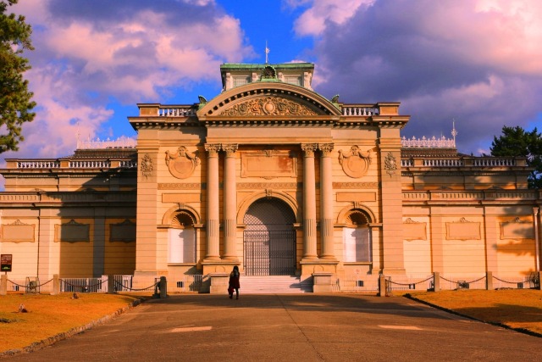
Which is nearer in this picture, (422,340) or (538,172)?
(422,340)

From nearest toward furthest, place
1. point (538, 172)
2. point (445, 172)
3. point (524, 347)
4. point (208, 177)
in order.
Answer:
1. point (524, 347)
2. point (208, 177)
3. point (445, 172)
4. point (538, 172)

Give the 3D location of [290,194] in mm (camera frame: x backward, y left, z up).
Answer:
(-51688, -1343, -955)

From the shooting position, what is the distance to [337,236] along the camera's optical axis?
168ft

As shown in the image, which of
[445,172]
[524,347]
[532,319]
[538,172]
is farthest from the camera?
[538,172]

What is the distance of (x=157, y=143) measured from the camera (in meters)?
51.9

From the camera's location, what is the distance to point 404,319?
93.7 ft

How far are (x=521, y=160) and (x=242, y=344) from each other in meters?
49.0

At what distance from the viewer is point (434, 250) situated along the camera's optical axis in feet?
179

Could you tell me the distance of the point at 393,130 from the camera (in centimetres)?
5222

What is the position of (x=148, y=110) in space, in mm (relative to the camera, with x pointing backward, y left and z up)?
(-52375, 8742, 5021)

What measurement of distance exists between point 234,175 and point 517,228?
22.0 meters

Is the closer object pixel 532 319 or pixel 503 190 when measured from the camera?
pixel 532 319

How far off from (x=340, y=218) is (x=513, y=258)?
1410 cm

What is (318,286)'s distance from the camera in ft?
157

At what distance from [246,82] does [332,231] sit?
1456 centimetres

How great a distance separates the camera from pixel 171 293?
159 feet

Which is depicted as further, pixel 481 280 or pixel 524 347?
pixel 481 280

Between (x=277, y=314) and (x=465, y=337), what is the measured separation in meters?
8.78

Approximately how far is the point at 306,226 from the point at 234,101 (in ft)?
33.1

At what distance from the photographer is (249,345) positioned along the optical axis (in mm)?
19734

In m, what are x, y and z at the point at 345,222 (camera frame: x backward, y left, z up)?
(-51.66, -5.22, -2.92)

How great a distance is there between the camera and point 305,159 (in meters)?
51.3
